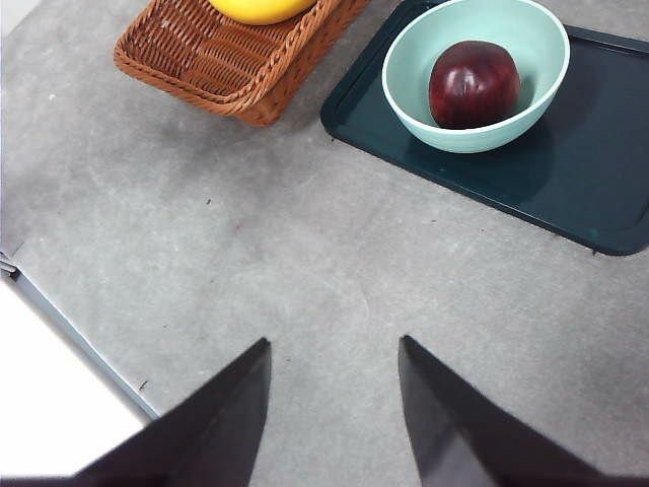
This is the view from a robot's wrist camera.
**distance from camera to the point at (238, 352) in cm? Write numbers in words.**
Thirty-three centimetres

**Given the point at (93, 35) and the single plum @ (474, 83), return the one farther from the camera.**
The point at (93, 35)

**how far is the single plum @ (474, 83) from the point at (0, 247) in real life
Report lengths in cm. Write numbers in words.**
Forty-seven centimetres

